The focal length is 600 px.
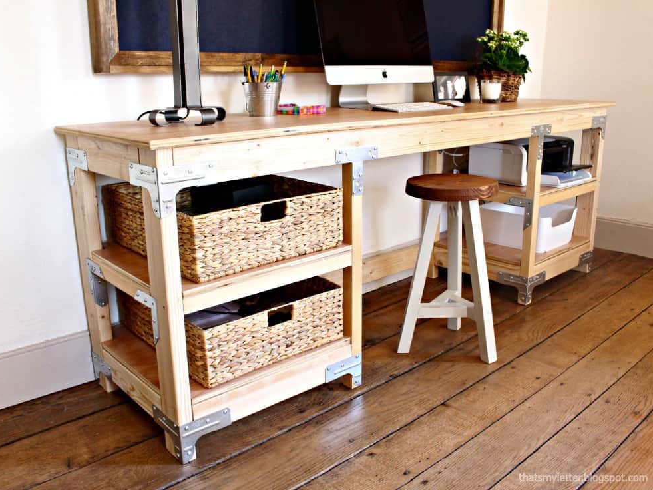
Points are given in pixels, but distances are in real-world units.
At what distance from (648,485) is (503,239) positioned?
1.49 metres

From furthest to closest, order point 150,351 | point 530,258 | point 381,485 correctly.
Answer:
point 530,258, point 150,351, point 381,485

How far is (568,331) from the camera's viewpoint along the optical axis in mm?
2300

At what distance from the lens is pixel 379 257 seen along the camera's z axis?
268cm

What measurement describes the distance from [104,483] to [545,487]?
1062 mm

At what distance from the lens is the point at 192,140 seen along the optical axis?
1.35 m

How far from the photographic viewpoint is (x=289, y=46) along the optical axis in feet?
7.18

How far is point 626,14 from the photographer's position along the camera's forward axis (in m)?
3.16

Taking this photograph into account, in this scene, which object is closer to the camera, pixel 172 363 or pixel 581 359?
pixel 172 363

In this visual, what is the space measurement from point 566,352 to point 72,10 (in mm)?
1941

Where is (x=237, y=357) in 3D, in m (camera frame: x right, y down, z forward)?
(-0.24, 0.30, 1.59)

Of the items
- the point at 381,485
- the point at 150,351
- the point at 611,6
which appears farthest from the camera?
the point at 611,6

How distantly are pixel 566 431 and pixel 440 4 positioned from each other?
1.96 m

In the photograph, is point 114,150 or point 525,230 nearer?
point 114,150

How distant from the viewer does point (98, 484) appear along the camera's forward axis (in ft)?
4.77

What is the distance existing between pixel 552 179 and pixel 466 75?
621mm

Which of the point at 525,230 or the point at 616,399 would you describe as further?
the point at 525,230

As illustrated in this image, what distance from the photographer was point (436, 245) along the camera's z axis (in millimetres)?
2870

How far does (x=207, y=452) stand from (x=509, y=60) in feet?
6.90

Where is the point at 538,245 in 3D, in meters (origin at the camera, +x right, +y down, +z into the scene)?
(0.96, 0.00, 2.71)

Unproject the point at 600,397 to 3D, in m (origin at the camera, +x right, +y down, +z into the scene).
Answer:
(0.83, 0.46, 1.83)

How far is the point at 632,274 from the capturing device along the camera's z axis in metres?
2.97

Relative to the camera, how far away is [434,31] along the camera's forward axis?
2.75 metres
